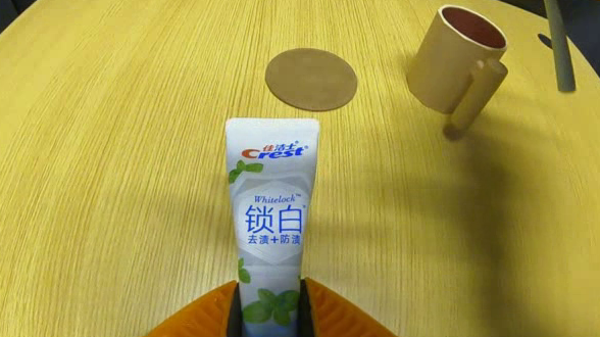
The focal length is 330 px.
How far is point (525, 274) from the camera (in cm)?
20.9
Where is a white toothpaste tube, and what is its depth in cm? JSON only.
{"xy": [271, 146], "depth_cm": 12.4}
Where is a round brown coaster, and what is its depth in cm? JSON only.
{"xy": [307, 73], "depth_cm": 31.6}
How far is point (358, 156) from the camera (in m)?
0.263
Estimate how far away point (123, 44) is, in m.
0.321
